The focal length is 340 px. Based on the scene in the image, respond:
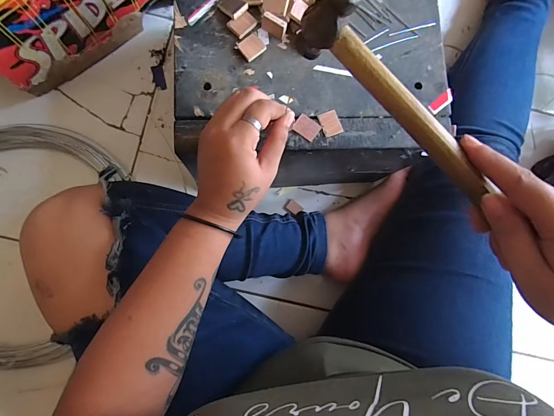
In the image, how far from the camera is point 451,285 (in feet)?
1.28

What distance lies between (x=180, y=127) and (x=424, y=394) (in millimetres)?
288

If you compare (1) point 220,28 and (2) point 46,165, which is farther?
(2) point 46,165

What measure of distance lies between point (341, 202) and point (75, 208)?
37.3 centimetres

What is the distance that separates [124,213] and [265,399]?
0.781 feet

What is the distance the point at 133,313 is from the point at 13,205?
1.249 ft

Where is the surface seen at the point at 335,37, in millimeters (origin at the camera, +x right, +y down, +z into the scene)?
(35, -103, 207)

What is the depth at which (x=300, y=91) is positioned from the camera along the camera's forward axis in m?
0.34

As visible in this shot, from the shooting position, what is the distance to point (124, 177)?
0.51 metres

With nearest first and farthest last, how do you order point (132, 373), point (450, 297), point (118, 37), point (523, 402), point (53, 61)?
point (523, 402) → point (132, 373) → point (450, 297) → point (53, 61) → point (118, 37)

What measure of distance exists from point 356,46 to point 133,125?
42.2 centimetres

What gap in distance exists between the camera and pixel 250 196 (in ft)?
0.95

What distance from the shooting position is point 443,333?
0.38 meters

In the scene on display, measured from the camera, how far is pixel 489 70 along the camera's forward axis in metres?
0.51

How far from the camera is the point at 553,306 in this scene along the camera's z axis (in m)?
0.21

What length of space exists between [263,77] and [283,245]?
21.5 centimetres

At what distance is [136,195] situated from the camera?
0.38 meters

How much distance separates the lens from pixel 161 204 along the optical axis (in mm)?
392

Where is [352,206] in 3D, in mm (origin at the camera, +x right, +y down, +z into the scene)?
(110, -2, 501)

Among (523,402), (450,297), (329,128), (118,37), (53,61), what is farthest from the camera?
(118,37)

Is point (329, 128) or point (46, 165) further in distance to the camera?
point (46, 165)

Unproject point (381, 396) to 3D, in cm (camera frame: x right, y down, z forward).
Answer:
(6.2, 11.3, 20.7)
